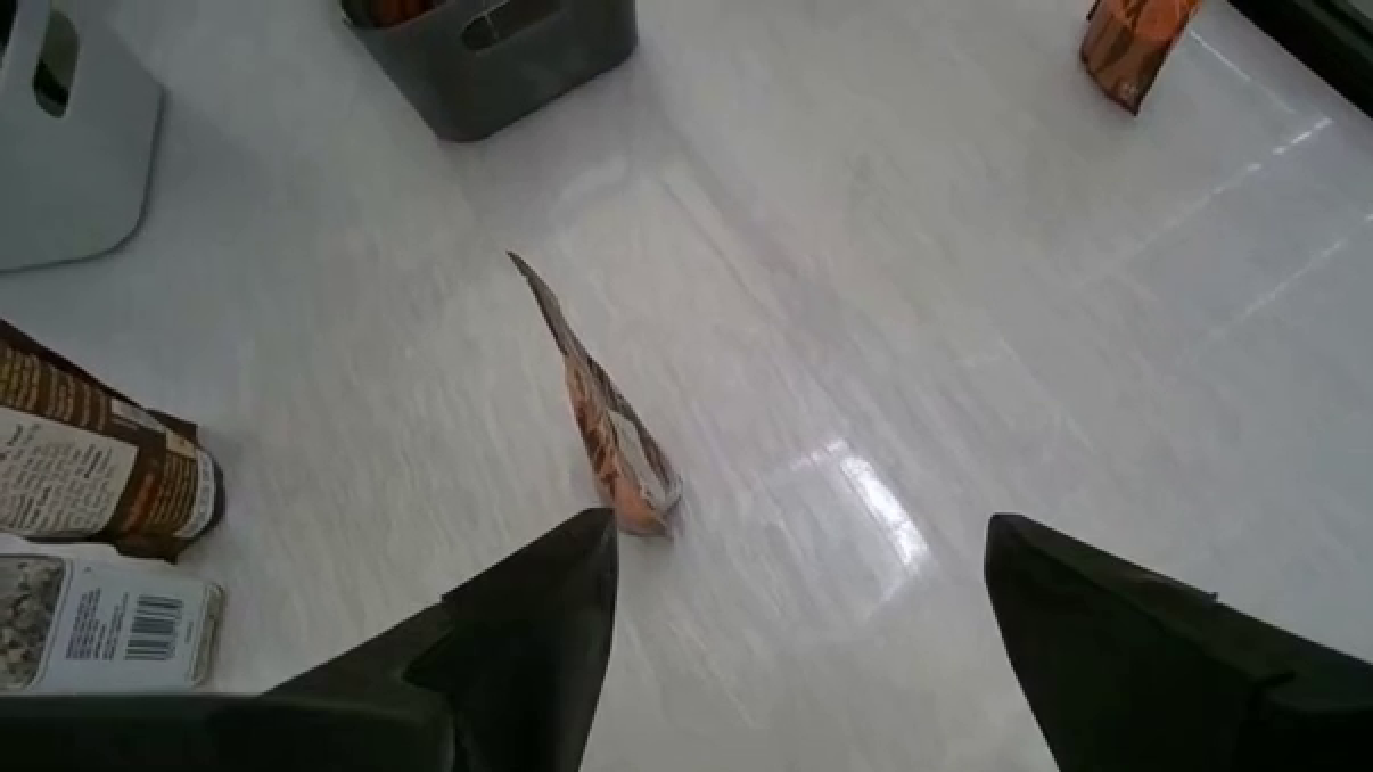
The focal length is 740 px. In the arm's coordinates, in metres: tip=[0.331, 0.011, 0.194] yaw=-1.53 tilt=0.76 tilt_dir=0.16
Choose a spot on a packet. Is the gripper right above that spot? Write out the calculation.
Packet: pixel (108, 474)
Going straight down, the gripper lands at: (818, 649)
Error right in the picture ~ -0.268 m
Error up in the picture ~ 0.059 m
Picture right, in the arm's axes = (cos(yaw), sin(yaw)) = (cos(-1.53), sin(-1.53)) = (0.041, -0.999)
Picture up, in the arm's axes = (-sin(yaw), cos(yaw)) = (0.999, 0.041)
Move = error right * picture right + error up * picture up = -0.268 * (0.041, -0.999) + 0.059 * (0.999, 0.041) = (0.048, 0.270) m
New position = tip + move = (0.331, 0.011) + (0.048, 0.270) = (0.379, 0.281) m
Distance to move = sqrt(0.048**2 + 0.270**2) = 0.274 m
Lined up (within 0.02 m)? 0.274 >= 0.02, so no
